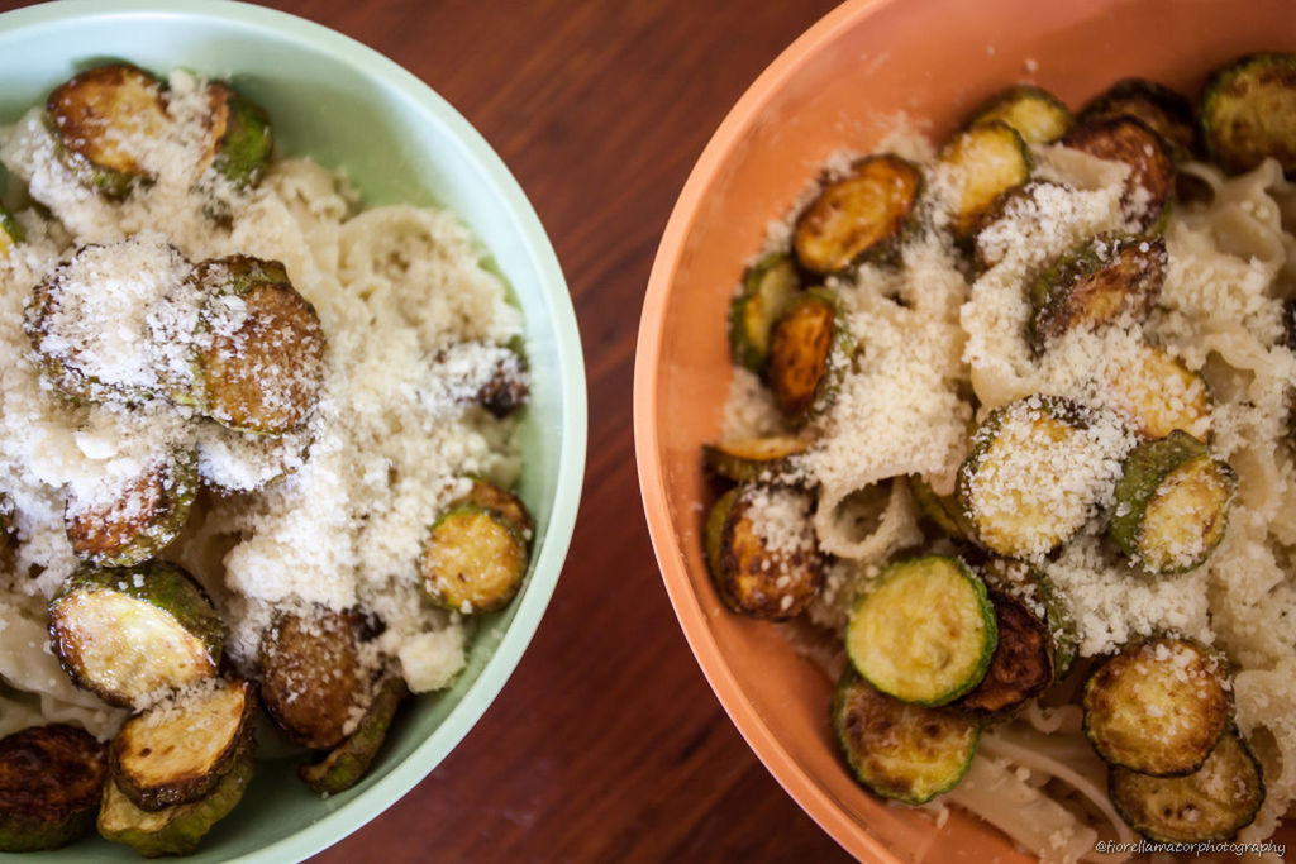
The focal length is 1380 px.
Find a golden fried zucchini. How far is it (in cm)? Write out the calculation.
Pixel: (136, 633)
Opposite edges: (49, 626), (224, 638)
Size in pixels = sqrt((224 - 49)^2 + (638 - 626)^2) = 175 px
Real size ≈ 3.3 cm
Distance = focal length * real size / size in pixels = 1380 * 3.3 / 175 = 26.0 cm
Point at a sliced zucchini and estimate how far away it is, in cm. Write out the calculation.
Pixel: (257, 347)
Opposite edges: (243, 256), (270, 434)
Size in pixels = sqrt((270 - 243)^2 + (434 - 256)^2) = 180 px
Real size ≈ 3.5 cm
Distance = focal length * real size / size in pixels = 1380 * 3.5 / 180 = 26.8 cm
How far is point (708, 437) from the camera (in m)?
0.29
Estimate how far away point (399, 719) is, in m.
0.29
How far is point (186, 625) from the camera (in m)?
0.26
